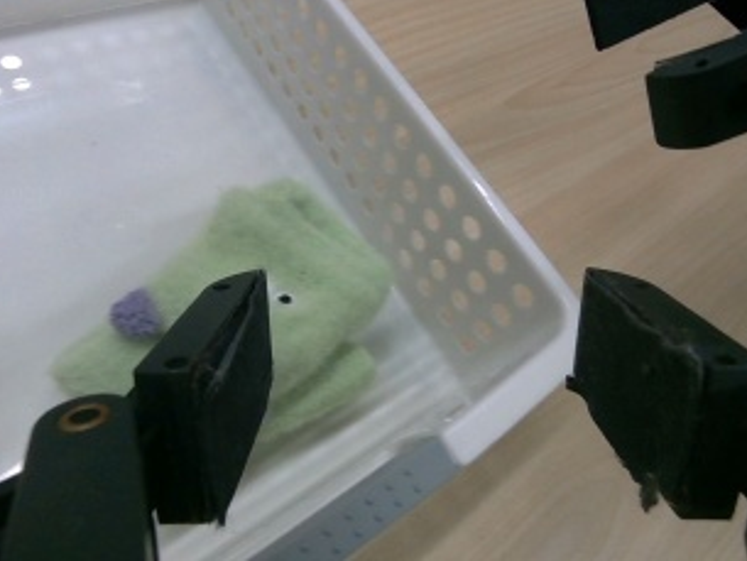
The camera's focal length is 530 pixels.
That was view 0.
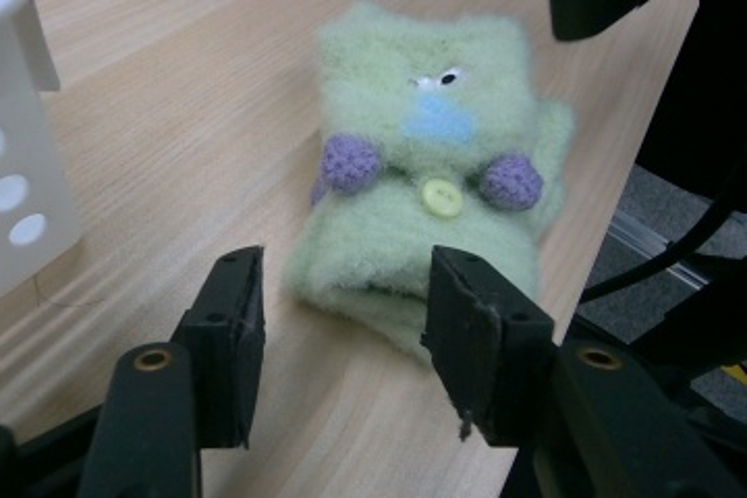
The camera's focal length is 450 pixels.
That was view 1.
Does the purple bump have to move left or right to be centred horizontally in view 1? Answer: left
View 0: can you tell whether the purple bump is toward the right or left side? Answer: left
